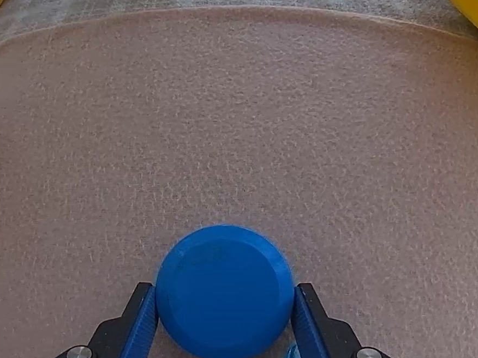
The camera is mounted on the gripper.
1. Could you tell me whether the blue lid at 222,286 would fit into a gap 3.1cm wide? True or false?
False
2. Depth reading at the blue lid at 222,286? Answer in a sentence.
The blue lid at 222,286 appears at a camera distance of 11.2cm.
